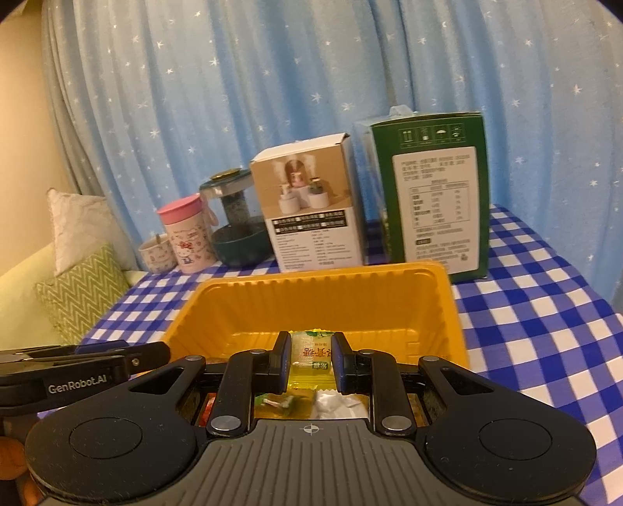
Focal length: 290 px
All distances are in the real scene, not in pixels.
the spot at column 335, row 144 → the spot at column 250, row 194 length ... 19.0 centimetres.
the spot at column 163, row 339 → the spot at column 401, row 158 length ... 30.2 centimetres.
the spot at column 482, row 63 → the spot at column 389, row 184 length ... 44.5 centimetres.
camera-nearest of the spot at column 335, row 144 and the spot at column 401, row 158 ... The spot at column 401, row 158.
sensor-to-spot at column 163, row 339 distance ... 26.2 centimetres.
